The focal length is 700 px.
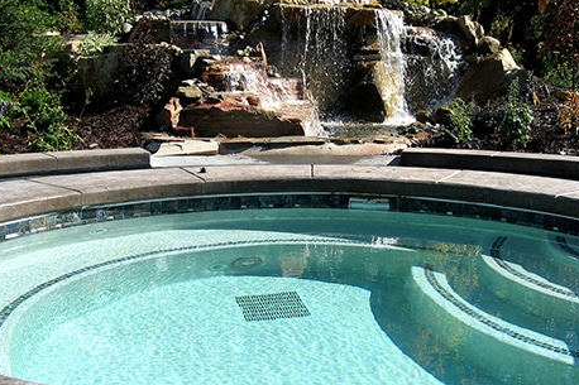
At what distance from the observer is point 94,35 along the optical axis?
10.5 metres

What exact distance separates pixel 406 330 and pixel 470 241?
6.27 feet

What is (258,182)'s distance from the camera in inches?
248

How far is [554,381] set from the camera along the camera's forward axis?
3208mm

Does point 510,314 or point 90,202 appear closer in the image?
point 510,314

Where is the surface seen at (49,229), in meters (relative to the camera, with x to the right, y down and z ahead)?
(-1.89, 0.29, 5.57)

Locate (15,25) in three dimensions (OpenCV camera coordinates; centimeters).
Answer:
(-364, -222, 941)

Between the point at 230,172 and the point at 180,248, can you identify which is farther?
the point at 230,172

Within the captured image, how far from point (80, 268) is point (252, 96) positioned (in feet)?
16.8

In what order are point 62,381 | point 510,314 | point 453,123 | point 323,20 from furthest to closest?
point 323,20 → point 453,123 → point 510,314 → point 62,381

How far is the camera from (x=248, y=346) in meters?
3.62

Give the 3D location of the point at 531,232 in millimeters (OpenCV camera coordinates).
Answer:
(1949, 326, 5600)

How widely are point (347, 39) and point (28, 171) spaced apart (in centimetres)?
718

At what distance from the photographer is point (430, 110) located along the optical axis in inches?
481

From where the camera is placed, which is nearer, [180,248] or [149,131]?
[180,248]

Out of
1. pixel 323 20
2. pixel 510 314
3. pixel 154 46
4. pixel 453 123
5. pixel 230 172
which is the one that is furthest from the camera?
pixel 323 20

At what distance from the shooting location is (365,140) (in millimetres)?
8746

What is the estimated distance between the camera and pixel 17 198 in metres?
5.44

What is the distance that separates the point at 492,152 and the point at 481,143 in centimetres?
87

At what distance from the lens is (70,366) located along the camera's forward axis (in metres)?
3.40

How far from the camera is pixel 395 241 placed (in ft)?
18.4

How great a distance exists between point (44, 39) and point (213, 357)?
24.8 ft

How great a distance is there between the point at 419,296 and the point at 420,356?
871 millimetres
